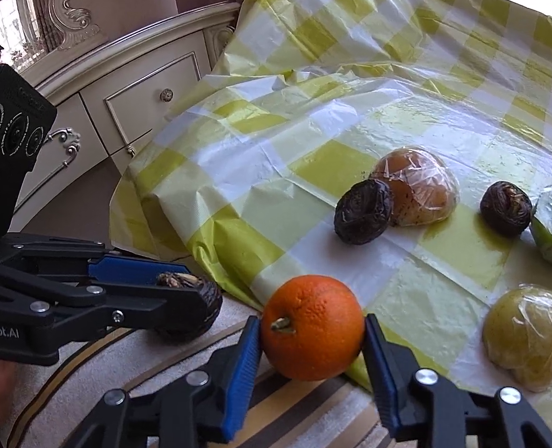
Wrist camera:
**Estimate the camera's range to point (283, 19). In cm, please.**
32.9 cm.

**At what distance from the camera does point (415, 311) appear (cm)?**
13.2 cm.

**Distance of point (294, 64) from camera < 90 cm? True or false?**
True.

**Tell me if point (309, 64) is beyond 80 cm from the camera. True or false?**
False.

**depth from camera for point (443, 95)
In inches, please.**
11.4 in.

